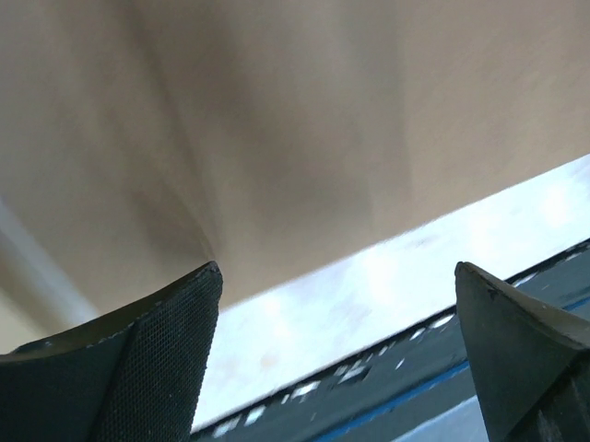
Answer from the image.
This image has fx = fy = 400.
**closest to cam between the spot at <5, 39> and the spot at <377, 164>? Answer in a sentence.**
It looks like the spot at <5, 39> is nearer.

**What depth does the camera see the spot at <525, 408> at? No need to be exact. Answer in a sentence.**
That's 88 millimetres.

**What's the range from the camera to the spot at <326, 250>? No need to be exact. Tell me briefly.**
Close to 178 millimetres.

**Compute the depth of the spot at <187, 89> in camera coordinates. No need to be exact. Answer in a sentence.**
The spot at <187, 89> sits about 123 millimetres away.

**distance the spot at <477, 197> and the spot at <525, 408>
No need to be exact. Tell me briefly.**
123 millimetres or so.

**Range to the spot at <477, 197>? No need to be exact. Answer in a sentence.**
The camera is 191 millimetres from the spot at <477, 197>.

